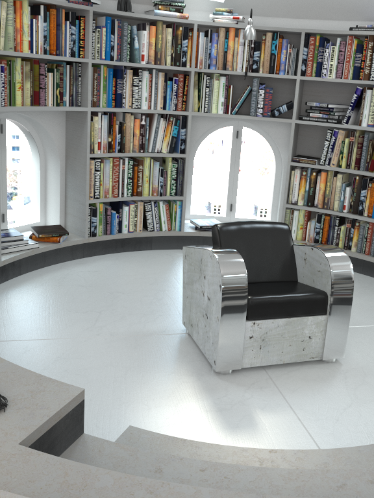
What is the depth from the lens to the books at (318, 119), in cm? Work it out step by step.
Edge pixels: (299, 118), (342, 121)
Real size across the line of sight ≈ 39.1 cm
Apparent size = √((342 − 299)² + (121 − 118)²) = 43 px
Focal length ≈ 580 px
Depth = focal length × real size ÷ apparent size = 580 × 39.1 ÷ 43 = 527.4 cm
